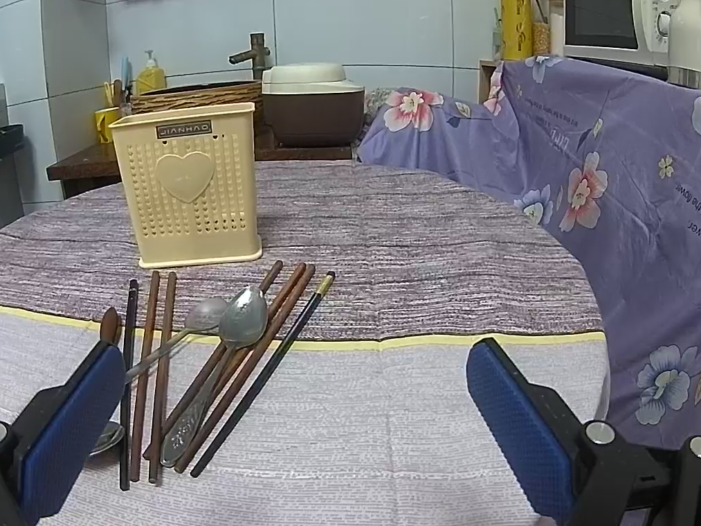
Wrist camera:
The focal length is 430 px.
Wider than 31 centimeters? I mean the cream perforated utensil holder.
A. No B. Yes
Answer: A
Is the cream perforated utensil holder nearer the camera than the round table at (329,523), or is it the reverse?
A. the round table B. the cream perforated utensil holder
Answer: A
